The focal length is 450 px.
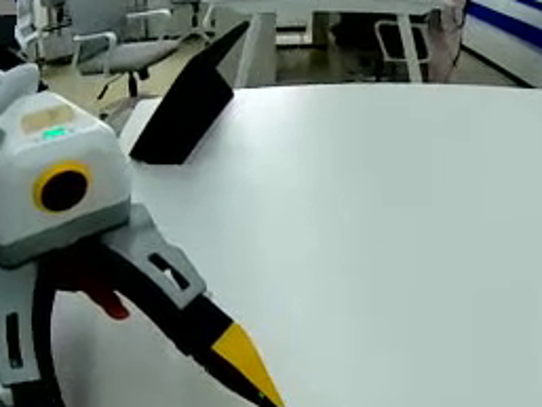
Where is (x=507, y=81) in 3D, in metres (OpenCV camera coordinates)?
(1.901, -1.067, 3.223)

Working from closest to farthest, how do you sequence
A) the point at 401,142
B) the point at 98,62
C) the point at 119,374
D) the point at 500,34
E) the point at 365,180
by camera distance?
the point at 119,374
the point at 365,180
the point at 401,142
the point at 98,62
the point at 500,34

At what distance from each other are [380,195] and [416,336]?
0.177 m

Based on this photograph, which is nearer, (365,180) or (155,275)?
(155,275)

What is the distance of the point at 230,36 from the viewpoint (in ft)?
1.877

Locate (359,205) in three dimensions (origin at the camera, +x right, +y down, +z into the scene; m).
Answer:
(0.083, 0.002, 0.413)

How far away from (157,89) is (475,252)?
10.230ft

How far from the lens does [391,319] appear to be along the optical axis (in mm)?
293

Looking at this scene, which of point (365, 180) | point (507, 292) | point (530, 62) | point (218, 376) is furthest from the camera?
point (530, 62)

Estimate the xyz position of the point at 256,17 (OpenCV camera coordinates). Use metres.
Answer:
(-0.102, -0.843, 1.918)

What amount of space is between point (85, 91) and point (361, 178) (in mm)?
3425

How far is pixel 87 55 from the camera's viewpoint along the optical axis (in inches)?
88.49

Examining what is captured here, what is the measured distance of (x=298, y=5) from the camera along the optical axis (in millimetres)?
1908

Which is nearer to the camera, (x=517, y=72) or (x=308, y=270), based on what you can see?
(x=308, y=270)

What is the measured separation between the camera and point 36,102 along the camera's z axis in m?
0.183

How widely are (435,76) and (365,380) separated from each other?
248.7 centimetres

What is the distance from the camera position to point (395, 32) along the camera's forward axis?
2.171 metres

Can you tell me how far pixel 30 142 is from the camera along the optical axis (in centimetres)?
16.3

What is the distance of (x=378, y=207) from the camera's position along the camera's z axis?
0.409 meters

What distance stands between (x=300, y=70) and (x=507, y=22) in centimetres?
179.6

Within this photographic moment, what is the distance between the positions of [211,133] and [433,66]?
2.184m

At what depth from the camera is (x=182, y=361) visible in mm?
276

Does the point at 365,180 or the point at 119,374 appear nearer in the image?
the point at 119,374
